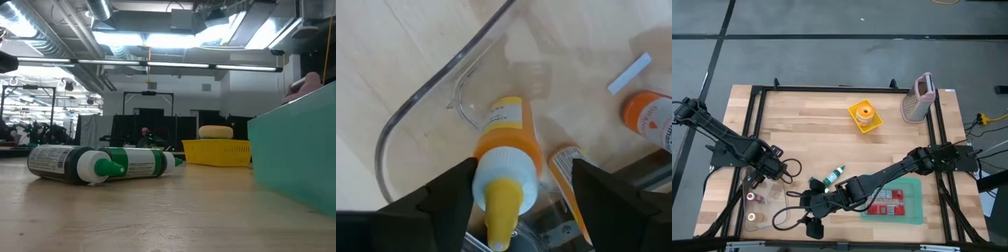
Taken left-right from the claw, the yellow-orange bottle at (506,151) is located 0.008 m to the left.
